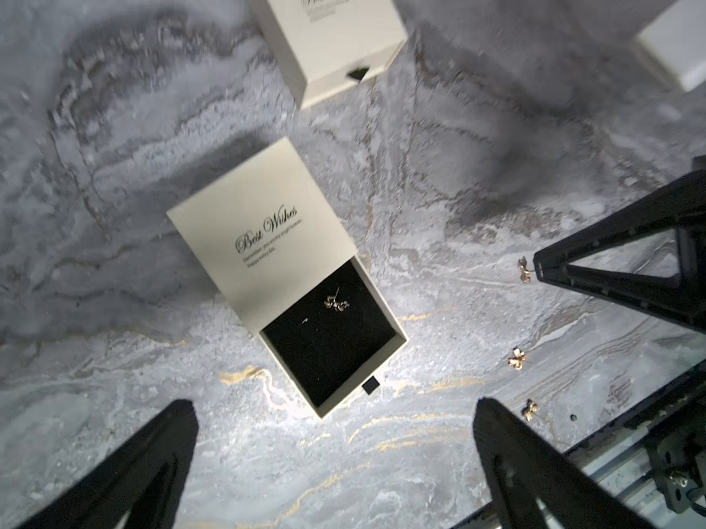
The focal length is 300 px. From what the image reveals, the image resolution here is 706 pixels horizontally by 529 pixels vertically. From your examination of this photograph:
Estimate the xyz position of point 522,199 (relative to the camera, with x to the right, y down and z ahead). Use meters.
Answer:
(0.147, -0.054, 0.266)

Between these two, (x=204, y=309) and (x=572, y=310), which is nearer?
(x=204, y=309)

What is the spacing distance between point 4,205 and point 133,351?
105mm

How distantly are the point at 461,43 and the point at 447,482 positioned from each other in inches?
13.18

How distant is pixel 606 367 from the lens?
0.295 metres

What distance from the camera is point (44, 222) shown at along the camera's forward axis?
0.535ft

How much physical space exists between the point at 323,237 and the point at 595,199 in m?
0.276

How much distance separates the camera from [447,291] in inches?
9.59

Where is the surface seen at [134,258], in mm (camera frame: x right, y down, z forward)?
(-136, -3, 177)

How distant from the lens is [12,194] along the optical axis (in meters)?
0.158

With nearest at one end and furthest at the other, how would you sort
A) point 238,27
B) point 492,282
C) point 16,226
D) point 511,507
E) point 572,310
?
point 511,507 < point 16,226 < point 238,27 < point 492,282 < point 572,310

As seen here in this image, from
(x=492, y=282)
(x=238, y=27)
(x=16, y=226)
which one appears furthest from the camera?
(x=492, y=282)

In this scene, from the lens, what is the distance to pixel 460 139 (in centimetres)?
24.7

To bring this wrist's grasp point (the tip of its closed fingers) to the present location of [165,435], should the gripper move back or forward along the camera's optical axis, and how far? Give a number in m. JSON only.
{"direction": "back", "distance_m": 0.018}

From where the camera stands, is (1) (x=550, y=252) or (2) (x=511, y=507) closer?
(2) (x=511, y=507)

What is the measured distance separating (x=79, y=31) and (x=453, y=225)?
28.1 centimetres

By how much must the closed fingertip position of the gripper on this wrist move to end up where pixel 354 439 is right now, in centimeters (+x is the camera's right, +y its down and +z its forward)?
(0.6, 7.3, 12.4)

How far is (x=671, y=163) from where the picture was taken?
12.73 inches

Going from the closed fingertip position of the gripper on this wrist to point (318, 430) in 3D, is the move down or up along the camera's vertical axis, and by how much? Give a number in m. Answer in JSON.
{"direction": "down", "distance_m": 0.063}

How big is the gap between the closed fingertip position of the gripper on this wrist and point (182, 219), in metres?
0.124

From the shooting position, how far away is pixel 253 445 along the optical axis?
20.0 cm

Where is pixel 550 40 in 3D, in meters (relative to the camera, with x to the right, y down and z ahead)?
(0.183, -0.195, 0.276)

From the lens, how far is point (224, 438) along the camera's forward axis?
0.639ft

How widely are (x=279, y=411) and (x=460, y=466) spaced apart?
0.503 feet

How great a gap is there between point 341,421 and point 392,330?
0.238 ft

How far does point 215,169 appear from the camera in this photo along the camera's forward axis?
0.191m

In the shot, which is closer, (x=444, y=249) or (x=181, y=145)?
(x=181, y=145)
